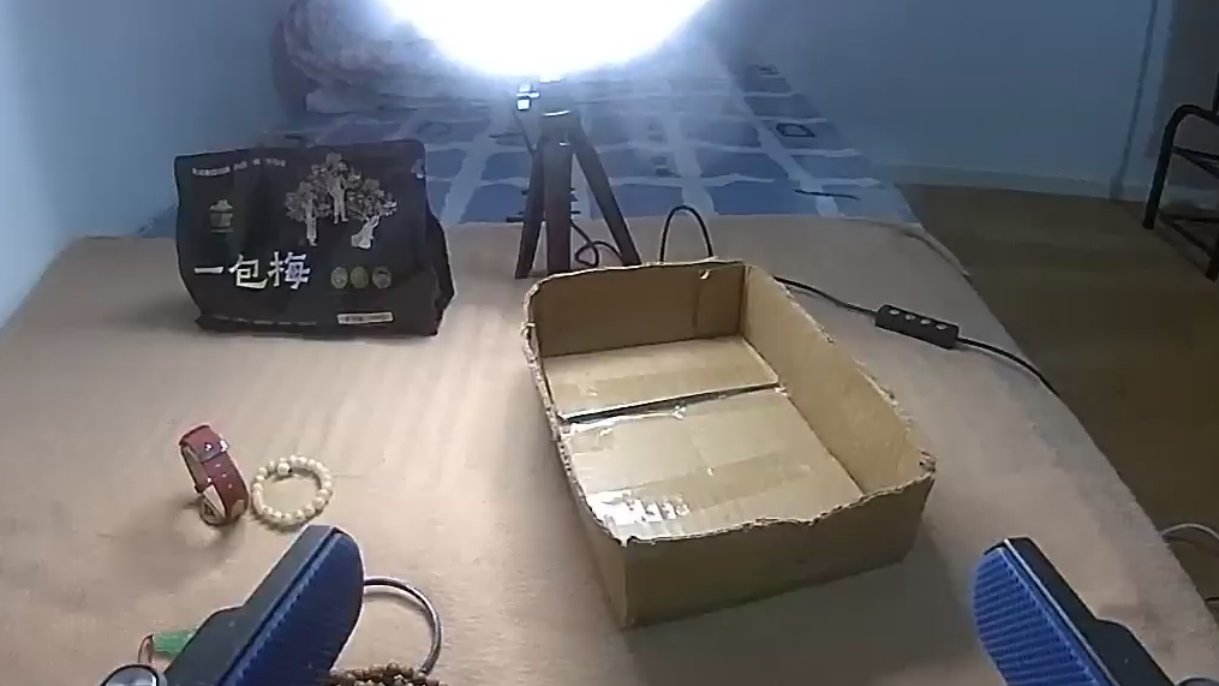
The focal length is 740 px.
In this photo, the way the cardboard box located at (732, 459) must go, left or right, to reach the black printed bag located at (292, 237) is left.
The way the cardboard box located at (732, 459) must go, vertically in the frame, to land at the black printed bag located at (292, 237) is up.
